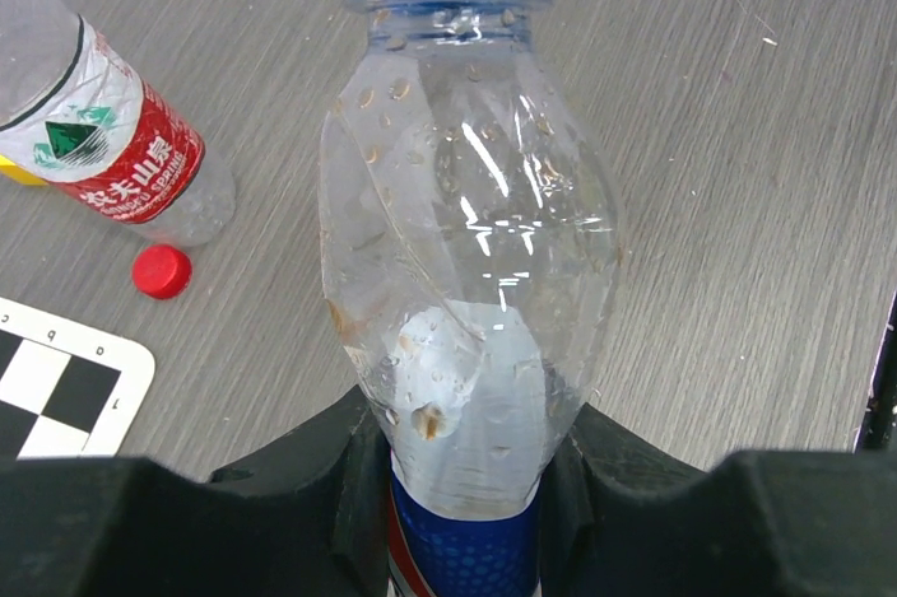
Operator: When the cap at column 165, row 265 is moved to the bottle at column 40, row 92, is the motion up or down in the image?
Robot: Up
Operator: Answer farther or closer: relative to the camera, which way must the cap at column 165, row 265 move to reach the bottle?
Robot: Closer
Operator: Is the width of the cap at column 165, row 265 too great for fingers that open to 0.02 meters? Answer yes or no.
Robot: Yes
